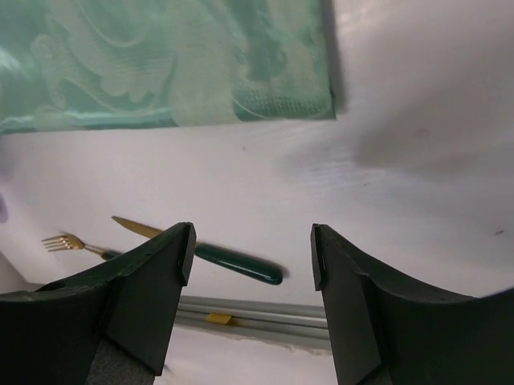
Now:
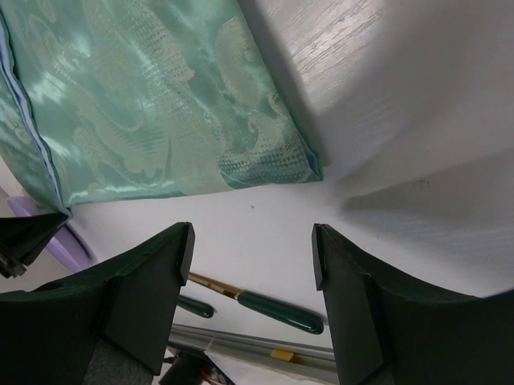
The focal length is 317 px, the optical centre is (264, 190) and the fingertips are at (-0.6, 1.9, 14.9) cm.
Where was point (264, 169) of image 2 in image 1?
[283, 100]
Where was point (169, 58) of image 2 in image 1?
out of view
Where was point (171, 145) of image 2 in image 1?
[176, 66]
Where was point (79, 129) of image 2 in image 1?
[43, 37]
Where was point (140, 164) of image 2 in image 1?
[125, 85]
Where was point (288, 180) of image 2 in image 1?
[303, 115]
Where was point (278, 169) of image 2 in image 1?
[298, 101]
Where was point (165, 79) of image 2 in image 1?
out of view
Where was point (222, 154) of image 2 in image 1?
[241, 80]
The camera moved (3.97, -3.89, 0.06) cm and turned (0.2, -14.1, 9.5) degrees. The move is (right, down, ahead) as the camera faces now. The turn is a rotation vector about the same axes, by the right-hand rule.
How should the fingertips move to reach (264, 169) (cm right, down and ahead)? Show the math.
In image 1: (283, 100)
Lens distortion: small
With the camera's turn undone = (283, 100) rotated by (-0.2, 14.1, -9.5) degrees = (348, 89)
Shift in x = 348 - 264 = 84 px
Pixels from centre = 348 - 264 = 84 px
Depth = (focal length * move right - pixels from centre * move ahead) / shift = (317 * 3.97 - 84 * 0.06) / 84 = (1258.49 - 5.04) / 84 = 1253.45 / 84 = 14.9 cm
Right of the camera = (x - centre x) * depth / focal length = (264 - 264) * 14.9 / 317 = 0.0 cm
Down from the camera = (y - centre y) * depth / focal length = (169 - 190) * 14.9 / 317 = -1.0 cm
Offset = (right, down, depth) - fingertips = (0.0, -1.0, 14.9) - (-0.6, 1.9, 14.9) = (0.6, -2.9, 0.0) cm
Between the fingers? no
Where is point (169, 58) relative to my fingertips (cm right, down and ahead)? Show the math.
In image 1: out of view, so can't triangulate
Depth by eye: about 15.0 cm
Right of the camera = (x - centre x) * depth / focal length = (169 - 264) * 15.0 / 317 = -4.5 cm
Down from the camera = (y - centre y) * depth / focal length = (58 - 190) * 15.0 / 317 = -6.2 cm
Offset = (right, down, depth) - fingertips = (-4.5, -6.2, 15.0) - (-0.6, 1.9, 14.9) = (-3.9, -8.1, 0.1) cm
Between the fingers? no
